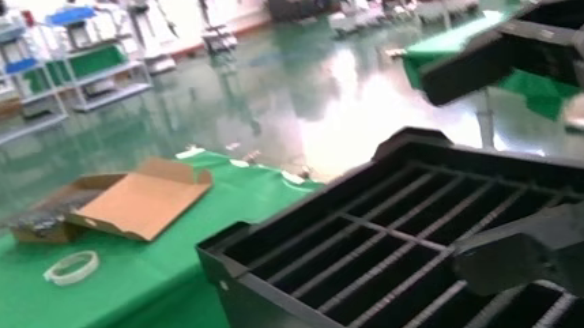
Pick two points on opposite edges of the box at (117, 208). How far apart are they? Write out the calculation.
Physical span ~ 43.4 cm
Edges: (14, 236), (211, 183)
Span in pixels = sqrt((211 - 14)**2 + (236 - 183)**2) = 204 px
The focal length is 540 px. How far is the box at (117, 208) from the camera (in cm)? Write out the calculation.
Distance = focal length * physical span / span in pixels = 540 * 43.4 / 204 = 114.9 cm
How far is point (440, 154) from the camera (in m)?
0.64
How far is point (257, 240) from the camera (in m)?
0.55
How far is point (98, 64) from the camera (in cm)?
641.6
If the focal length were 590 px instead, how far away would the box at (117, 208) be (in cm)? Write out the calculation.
Distance = focal length * physical span / span in pixels = 590 * 43.4 / 204 = 125.5 cm
